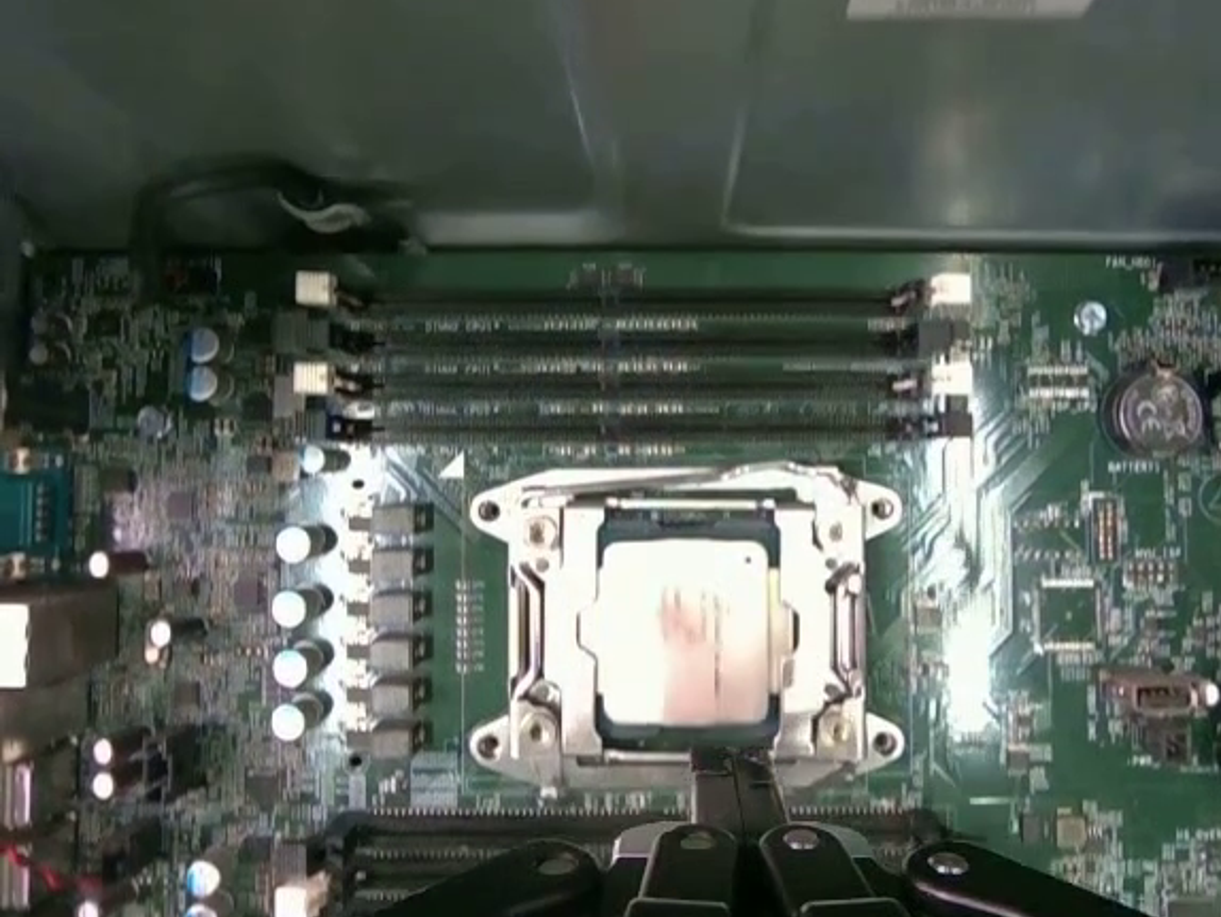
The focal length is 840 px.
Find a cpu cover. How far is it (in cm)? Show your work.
Position in the image: (547, 632)
Edges: (510, 631), (865, 620)
Apparent size = √((865 - 510)² + (631 - 620)²) = 355 px
Actual size ≈ 8.3 cm
Depth = focal length · actual size / apparent size = 840 · 8.3 / 355 = 19.6 cm
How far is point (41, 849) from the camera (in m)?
0.187
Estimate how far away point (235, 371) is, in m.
0.203
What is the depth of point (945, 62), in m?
0.120
